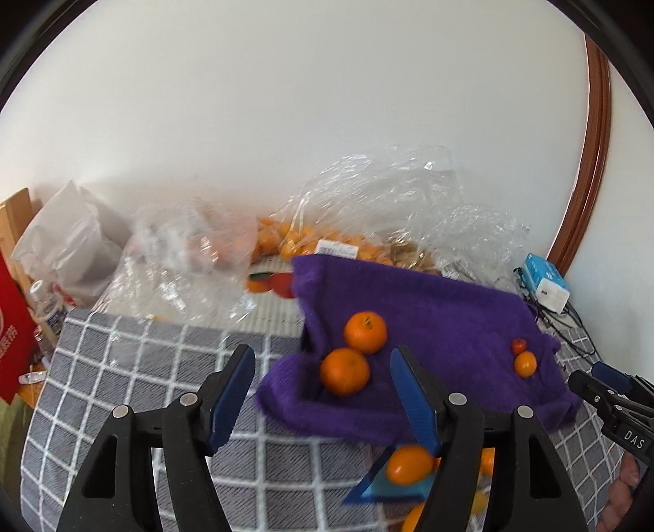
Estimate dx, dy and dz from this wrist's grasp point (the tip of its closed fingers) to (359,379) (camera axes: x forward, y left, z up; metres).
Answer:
(0.061, -0.029, -0.042)

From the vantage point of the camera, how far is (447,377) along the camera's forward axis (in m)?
0.226

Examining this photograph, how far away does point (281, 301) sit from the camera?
0.294 meters

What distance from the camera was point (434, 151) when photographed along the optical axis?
28.7 cm

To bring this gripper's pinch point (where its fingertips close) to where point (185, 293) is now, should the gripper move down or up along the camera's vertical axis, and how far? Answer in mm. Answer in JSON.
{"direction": "up", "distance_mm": 25}

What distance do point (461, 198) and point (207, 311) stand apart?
429 mm

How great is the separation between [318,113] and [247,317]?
0.312m

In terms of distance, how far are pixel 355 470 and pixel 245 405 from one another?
0.332 feet

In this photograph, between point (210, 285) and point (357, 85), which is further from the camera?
point (357, 85)

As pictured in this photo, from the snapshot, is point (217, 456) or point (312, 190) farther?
point (312, 190)

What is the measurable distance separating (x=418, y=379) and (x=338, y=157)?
37.0 cm

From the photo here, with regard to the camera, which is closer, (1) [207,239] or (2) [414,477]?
(2) [414,477]

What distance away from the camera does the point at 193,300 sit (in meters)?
0.238

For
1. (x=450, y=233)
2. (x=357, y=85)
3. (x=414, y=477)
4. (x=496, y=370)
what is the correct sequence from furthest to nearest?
1. (x=450, y=233)
2. (x=357, y=85)
3. (x=496, y=370)
4. (x=414, y=477)

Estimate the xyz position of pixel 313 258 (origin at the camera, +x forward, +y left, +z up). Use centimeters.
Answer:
(30.8, 1.2, 3.1)

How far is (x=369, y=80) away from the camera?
0.290m

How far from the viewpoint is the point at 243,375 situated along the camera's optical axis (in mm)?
88

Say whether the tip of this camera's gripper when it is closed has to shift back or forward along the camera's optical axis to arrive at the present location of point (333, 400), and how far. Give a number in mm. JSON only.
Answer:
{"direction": "forward", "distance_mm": 65}

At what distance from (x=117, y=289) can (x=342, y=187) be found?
32.7cm

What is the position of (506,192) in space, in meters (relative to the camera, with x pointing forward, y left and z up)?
(0.397, -0.381, 0.190)

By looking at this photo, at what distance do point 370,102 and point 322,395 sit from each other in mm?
398

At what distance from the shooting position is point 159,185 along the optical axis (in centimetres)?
36.1

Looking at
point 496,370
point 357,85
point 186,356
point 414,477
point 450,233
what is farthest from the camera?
point 450,233

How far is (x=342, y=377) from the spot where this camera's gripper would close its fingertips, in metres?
0.071

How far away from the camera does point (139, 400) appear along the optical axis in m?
0.158

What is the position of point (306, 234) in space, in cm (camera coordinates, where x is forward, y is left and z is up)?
(35.4, 2.4, 7.0)

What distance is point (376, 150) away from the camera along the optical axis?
14.18 inches
